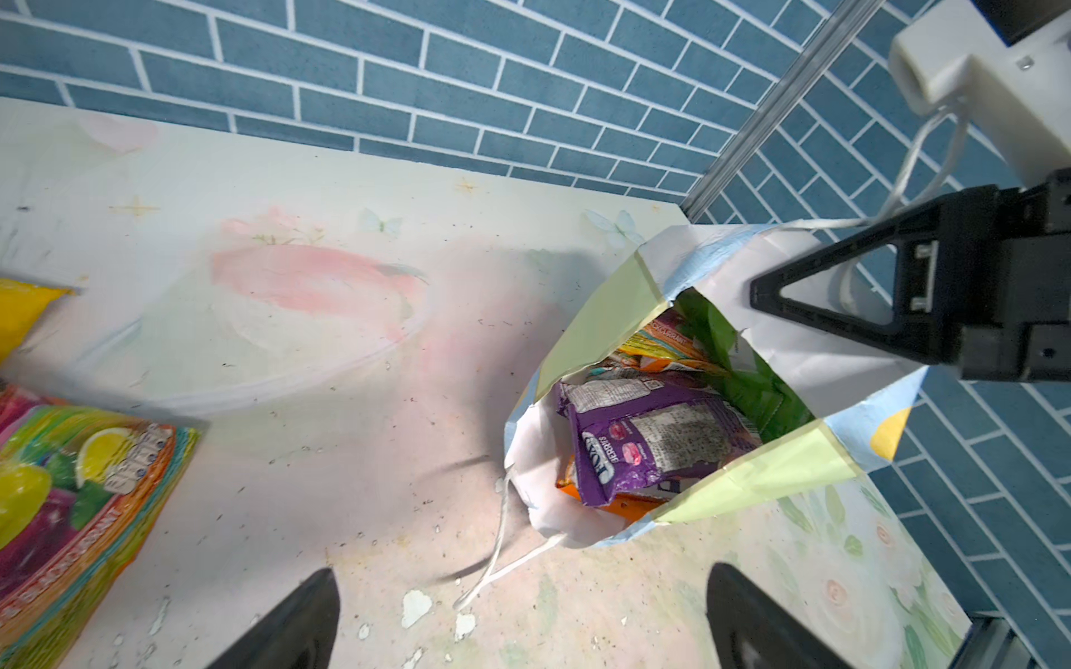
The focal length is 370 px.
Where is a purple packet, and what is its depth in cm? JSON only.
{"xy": [656, 428], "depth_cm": 26.5}
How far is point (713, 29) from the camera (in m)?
0.507
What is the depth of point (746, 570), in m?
0.370
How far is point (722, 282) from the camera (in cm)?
21.9
